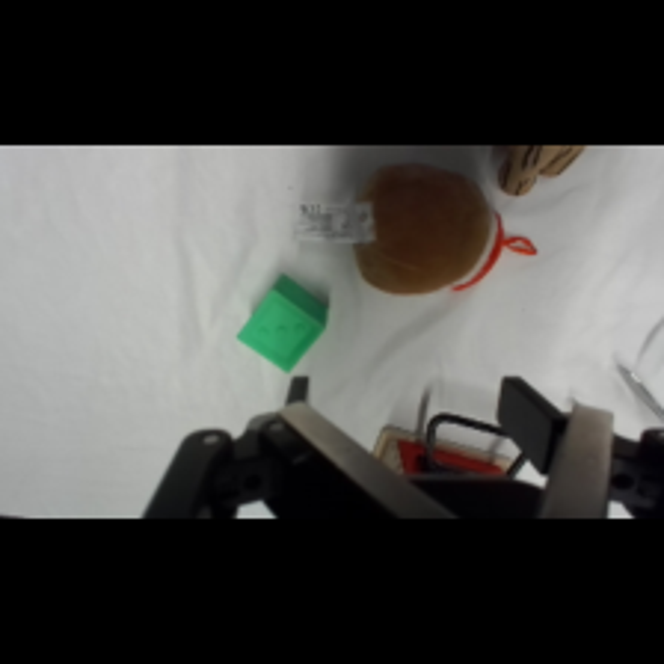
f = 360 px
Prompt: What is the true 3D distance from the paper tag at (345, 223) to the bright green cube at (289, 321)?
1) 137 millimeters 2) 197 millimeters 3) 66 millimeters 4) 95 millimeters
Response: 4

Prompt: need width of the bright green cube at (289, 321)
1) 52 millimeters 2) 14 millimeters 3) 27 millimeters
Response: 1

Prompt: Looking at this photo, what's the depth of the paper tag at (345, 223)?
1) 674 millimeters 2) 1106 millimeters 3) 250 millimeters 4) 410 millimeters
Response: 3

